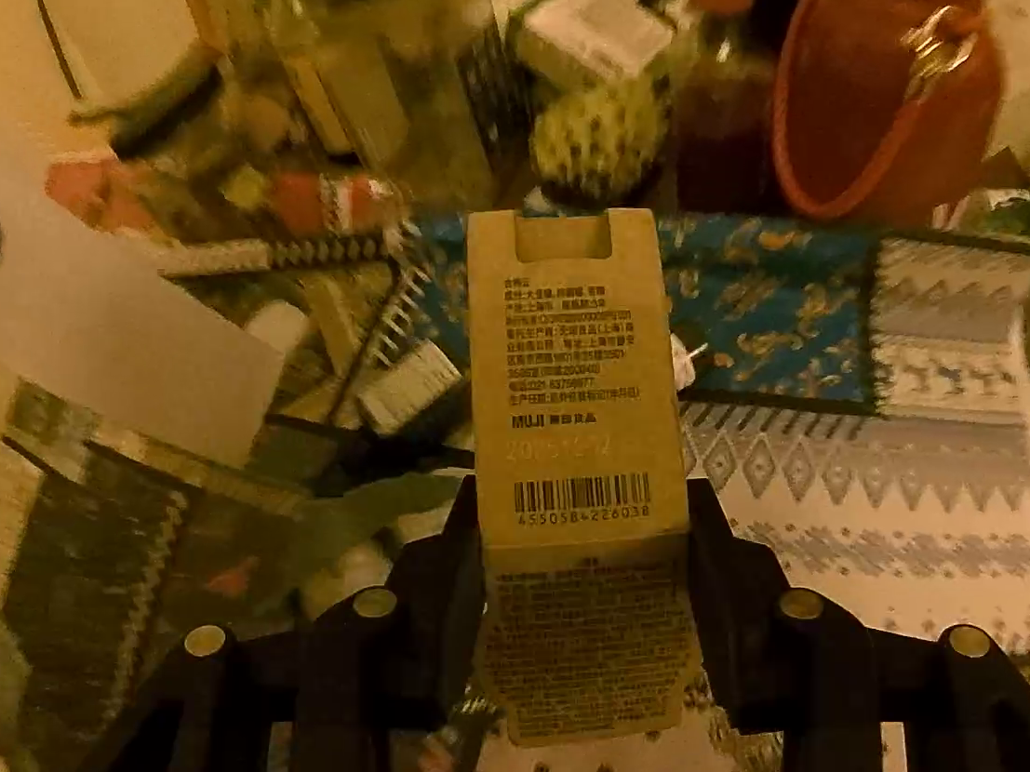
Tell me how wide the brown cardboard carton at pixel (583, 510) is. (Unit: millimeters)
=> The brown cardboard carton at pixel (583, 510): about 38 mm.
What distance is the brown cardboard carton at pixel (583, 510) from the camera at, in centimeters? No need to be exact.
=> Roughly 10 cm from the viewpoint.
